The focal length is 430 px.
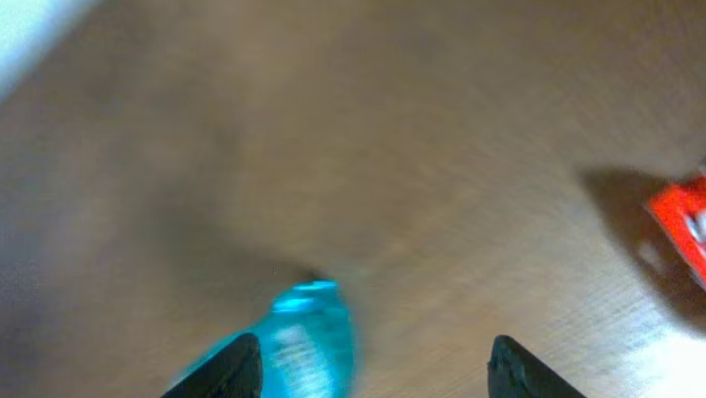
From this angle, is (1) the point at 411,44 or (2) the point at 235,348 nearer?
(2) the point at 235,348

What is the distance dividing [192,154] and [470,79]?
0.198 metres

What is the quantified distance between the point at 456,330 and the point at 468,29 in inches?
7.51

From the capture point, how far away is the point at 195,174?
311 mm

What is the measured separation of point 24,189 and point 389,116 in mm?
293

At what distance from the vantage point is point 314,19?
287mm

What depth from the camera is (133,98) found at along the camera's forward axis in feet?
1.051

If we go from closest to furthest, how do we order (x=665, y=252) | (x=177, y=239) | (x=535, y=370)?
(x=535, y=370) → (x=665, y=252) → (x=177, y=239)

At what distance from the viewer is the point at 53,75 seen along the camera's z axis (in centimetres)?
33.6

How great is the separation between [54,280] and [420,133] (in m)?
0.303

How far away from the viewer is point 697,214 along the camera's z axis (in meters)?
0.217

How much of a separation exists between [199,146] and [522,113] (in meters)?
0.220

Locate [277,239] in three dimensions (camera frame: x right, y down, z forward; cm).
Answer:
(-5.2, 2.8, 29.8)

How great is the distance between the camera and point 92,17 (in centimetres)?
32.6

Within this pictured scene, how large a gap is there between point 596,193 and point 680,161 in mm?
50

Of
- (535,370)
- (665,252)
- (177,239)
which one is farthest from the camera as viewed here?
(177,239)

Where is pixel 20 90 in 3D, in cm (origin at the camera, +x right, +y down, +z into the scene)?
(-25.9, -8.5, 34.3)

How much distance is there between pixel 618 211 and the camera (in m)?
0.247

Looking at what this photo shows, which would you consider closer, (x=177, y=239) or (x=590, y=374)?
(x=590, y=374)

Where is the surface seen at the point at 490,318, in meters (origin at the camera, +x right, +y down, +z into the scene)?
(0.087, 0.075, 0.266)

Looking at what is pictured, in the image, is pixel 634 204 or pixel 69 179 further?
pixel 69 179

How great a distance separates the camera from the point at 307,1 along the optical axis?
28.8 centimetres

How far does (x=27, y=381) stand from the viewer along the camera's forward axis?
350mm
